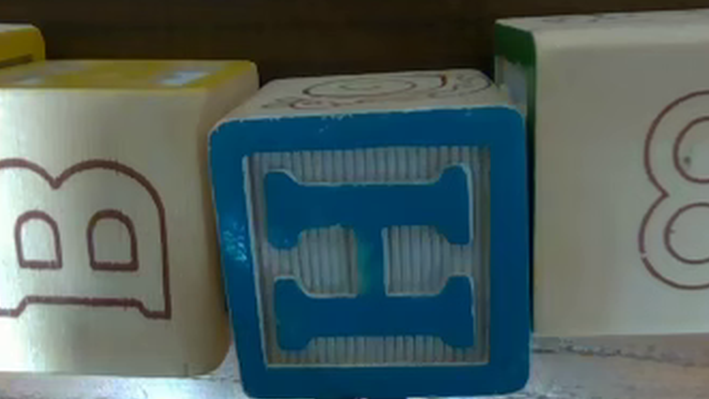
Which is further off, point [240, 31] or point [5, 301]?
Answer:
Point [240, 31]
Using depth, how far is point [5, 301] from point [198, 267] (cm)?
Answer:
2.1 centimetres
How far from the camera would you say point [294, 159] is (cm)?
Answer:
6.6 centimetres
